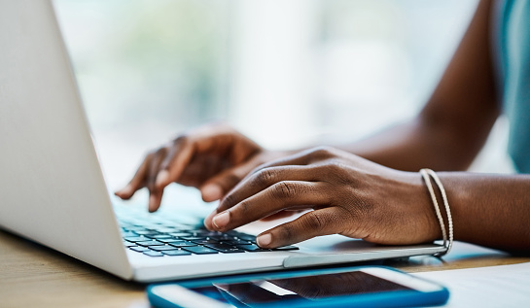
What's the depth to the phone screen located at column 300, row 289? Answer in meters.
About 0.384 meters.

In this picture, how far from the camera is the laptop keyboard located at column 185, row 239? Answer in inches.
About 18.5 inches.

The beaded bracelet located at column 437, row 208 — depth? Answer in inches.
About 19.6 inches.

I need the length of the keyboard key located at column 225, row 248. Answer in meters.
About 0.019 meters.

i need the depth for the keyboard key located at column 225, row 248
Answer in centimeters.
About 44.6 centimeters.

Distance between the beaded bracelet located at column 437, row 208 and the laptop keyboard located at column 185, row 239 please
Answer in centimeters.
About 14.4 centimeters.

